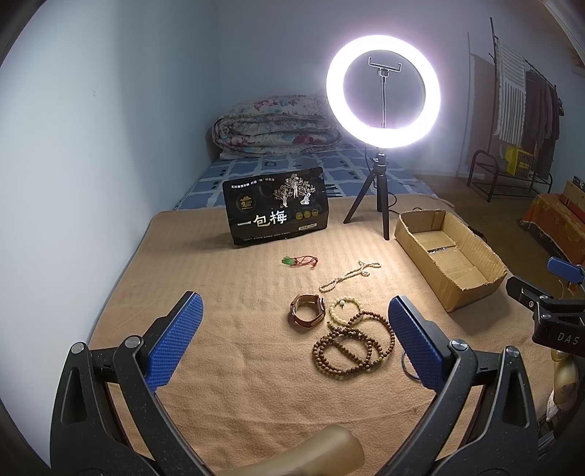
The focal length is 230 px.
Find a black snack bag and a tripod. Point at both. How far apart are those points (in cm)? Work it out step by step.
Black snack bag: at (269, 207), depth ≈ 50.0 cm
Tripod: at (378, 171), depth ≈ 49.1 cm
Difference across the image ≈ 27.0 cm
Depth difference = 50.0 − 49.1 = 0.9 cm
Distance = √(difference across the image² + depth difference²) = √(27.0² + 0.9²) = 27.0 cm
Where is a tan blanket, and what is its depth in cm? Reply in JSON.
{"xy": [246, 392], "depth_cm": 24.6}
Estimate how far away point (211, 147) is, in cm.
116.6
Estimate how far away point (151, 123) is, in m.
0.566
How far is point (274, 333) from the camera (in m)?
0.329
